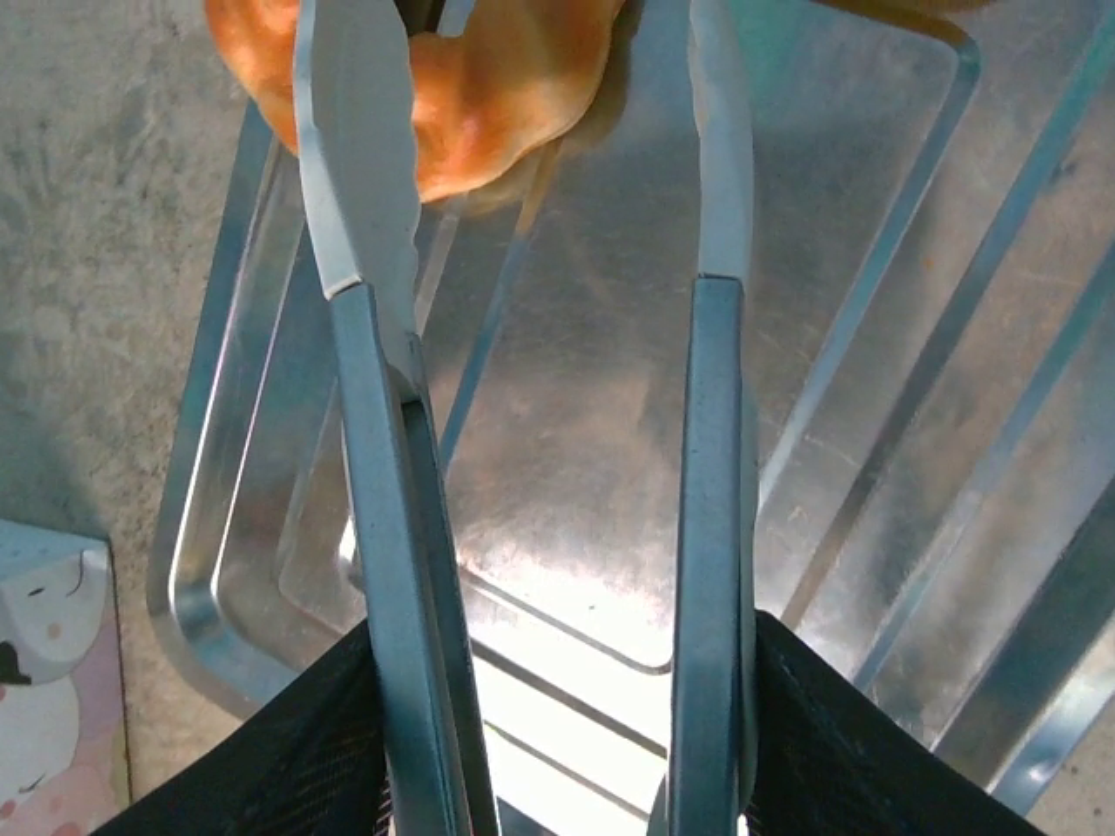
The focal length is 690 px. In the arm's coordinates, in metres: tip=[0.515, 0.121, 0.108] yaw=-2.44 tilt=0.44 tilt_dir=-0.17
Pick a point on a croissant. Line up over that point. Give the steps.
Croissant: at (500, 87)
Going straight down, the gripper lands at: (671, 484)
Error right in the image ≈ -0.036 m
Error up in the image ≈ 0.097 m
Image right, in the arm's axes = (cos(yaw), sin(yaw)) = (cos(-2.44), sin(-2.44)) = (-0.764, -0.645)
Image up, in the arm's axes = (-sin(yaw), cos(yaw)) = (0.645, -0.764)
Move = error right · image right + error up · image up = -0.036 · (-0.764, -0.645) + 0.097 · (0.645, -0.764) = (0.090, -0.051) m
Target = tip + move = (0.515, 0.121) + (0.090, -0.051) = (0.605, 0.070) m
Length of the move = √(0.090² + (-0.051)²) = 0.103 m
Lined up before moving (within 0.02 m)? 0.103 ≥ 0.02, so no
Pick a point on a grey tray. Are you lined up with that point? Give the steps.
Grey tray: at (931, 347)
Going straight down, the gripper lands at: (671, 484)
Error right in the image ≈ 0.061 m
Error up in the image ≈ 0.036 m
Image right, in the arm's axes = (cos(yaw), sin(yaw)) = (cos(-2.44), sin(-2.44)) = (-0.764, -0.645)
Image up, in the arm's axes = (-sin(yaw), cos(yaw)) = (0.645, -0.764)
Move = error right · image right + error up · image up = 0.061 · (-0.764, -0.645) + 0.036 · (0.645, -0.764) = (-0.023, -0.067) m
Target = tip + move = (0.515, 0.121) + (-0.023, -0.067) = (0.492, 0.054) m
Length of the move = √((-0.023)² + (-0.067)²) = 0.071 m
Lined up (within 0.02 m)? 0.071 ≥ 0.02, so no
